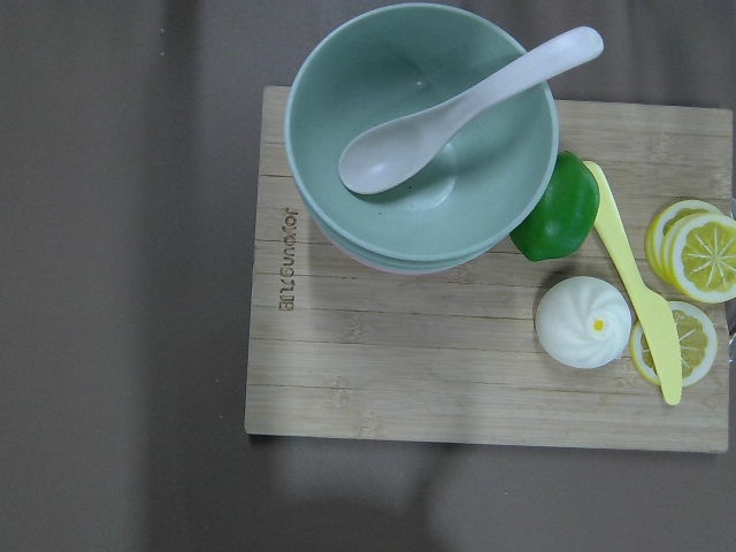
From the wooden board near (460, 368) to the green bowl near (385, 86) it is 19cm.
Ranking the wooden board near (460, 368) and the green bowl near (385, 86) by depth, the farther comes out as the wooden board.
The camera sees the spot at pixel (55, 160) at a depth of 38cm.
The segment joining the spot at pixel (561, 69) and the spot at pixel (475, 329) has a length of 18cm.
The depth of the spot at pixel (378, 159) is 30cm.
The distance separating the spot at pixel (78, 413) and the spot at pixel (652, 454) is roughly 41cm.
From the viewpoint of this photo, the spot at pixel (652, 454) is 38cm away.
